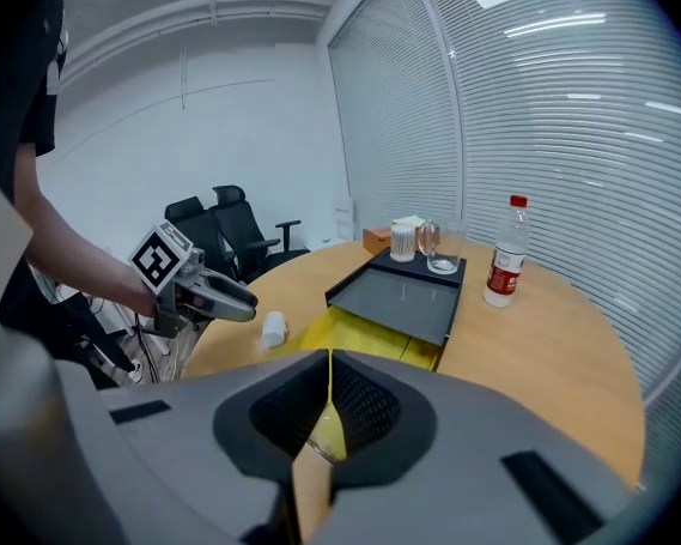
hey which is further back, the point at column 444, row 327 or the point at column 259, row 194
point at column 259, row 194
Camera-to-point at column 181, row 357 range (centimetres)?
111
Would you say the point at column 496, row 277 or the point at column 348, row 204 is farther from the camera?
point at column 348, row 204
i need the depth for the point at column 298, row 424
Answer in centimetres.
7
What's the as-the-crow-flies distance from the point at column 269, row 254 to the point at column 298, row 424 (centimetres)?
173
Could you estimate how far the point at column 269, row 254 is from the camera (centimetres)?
166
